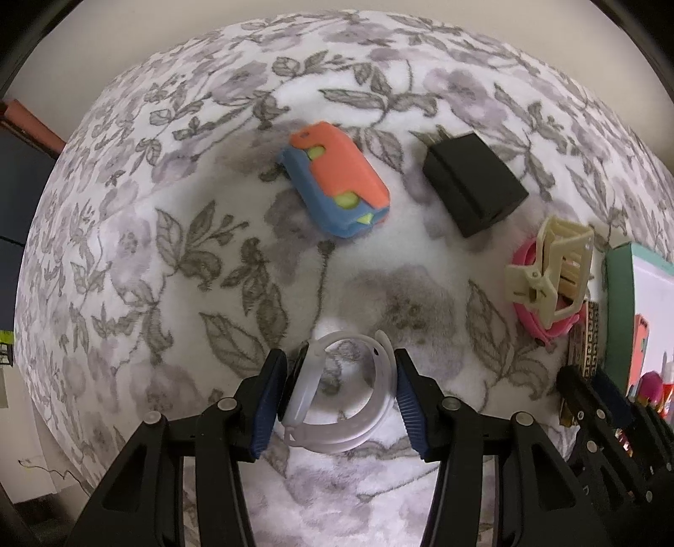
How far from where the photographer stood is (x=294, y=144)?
132 mm

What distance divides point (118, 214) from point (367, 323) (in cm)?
22.5

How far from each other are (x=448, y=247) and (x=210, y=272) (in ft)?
0.464

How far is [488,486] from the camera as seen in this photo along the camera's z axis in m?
0.108

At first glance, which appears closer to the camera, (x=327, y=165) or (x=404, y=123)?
(x=327, y=165)

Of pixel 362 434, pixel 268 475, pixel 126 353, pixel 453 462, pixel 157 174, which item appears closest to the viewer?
pixel 453 462

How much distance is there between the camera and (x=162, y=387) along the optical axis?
139 millimetres

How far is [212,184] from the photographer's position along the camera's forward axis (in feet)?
0.511

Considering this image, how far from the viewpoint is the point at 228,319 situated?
0.462ft

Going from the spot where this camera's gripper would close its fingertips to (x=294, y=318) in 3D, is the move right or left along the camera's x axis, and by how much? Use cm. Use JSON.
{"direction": "left", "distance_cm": 2.2}

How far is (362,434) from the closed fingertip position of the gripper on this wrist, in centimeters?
4.3

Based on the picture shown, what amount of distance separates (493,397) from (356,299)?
0.098 m

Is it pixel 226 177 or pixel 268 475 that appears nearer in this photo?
pixel 268 475

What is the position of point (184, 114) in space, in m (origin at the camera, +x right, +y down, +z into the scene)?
(-0.149, -0.172, 0.178)

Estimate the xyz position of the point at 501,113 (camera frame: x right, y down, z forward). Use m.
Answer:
(0.135, -0.143, 0.141)

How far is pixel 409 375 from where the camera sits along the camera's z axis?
9.5 centimetres

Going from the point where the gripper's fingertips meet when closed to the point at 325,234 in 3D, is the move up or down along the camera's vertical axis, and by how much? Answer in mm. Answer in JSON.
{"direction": "up", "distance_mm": 65}

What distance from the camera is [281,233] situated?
14.5 centimetres

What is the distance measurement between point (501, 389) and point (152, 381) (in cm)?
22.5

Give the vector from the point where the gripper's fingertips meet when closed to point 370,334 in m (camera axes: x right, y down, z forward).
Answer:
(0.018, -0.011, 0.001)

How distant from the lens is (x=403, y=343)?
129mm

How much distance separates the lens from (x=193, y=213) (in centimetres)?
15.4

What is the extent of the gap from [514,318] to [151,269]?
0.240 metres

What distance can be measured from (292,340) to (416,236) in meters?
0.089

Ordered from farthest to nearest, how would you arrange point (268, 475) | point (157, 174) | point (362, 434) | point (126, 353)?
point (157, 174)
point (126, 353)
point (268, 475)
point (362, 434)

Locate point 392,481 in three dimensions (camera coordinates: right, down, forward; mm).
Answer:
(33, 112, 117)
